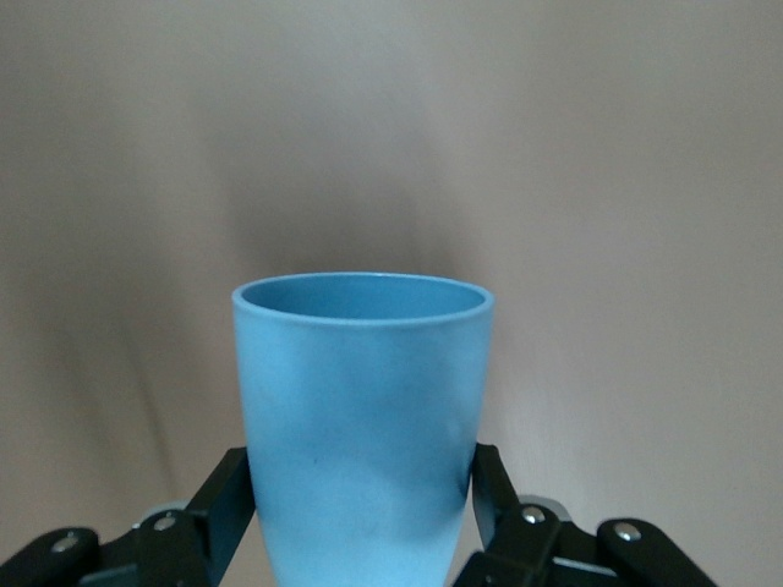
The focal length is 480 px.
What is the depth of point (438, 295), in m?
0.185
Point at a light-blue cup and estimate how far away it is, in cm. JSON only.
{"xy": [362, 366], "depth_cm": 12.4}
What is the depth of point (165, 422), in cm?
26.1
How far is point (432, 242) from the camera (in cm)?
25.7
